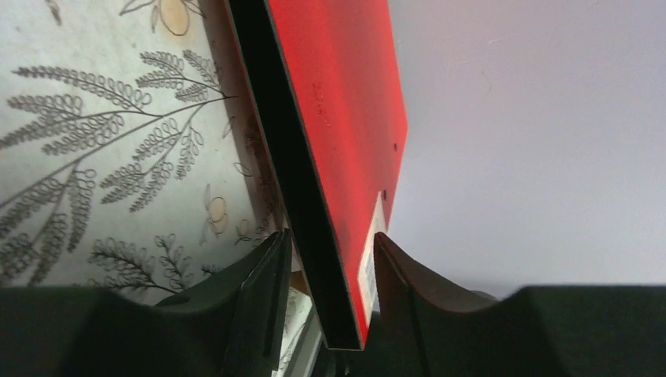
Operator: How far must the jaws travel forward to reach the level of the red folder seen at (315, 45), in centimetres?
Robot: Roughly 4.7 centimetres ahead of the tips.
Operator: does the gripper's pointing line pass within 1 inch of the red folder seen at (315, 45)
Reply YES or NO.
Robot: NO
